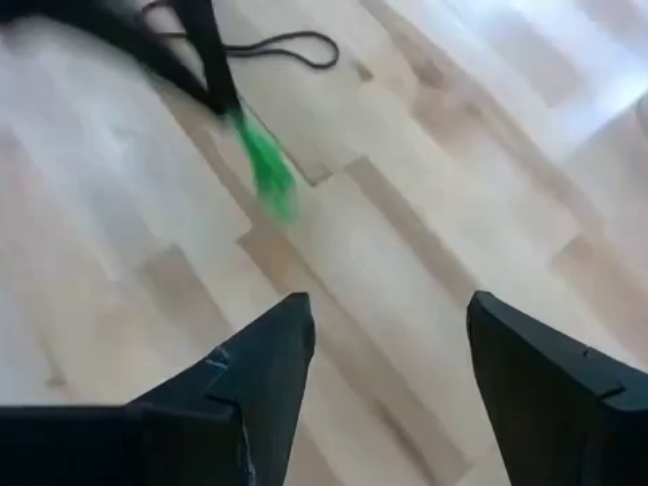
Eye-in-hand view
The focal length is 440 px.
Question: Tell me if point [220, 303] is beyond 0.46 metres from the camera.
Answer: No

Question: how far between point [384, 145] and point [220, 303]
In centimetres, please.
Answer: 14.6

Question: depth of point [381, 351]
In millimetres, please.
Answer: 251

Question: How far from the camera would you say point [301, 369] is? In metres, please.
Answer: 0.094

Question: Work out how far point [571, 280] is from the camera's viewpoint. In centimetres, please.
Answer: 26.3

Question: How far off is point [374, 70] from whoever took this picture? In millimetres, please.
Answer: 312

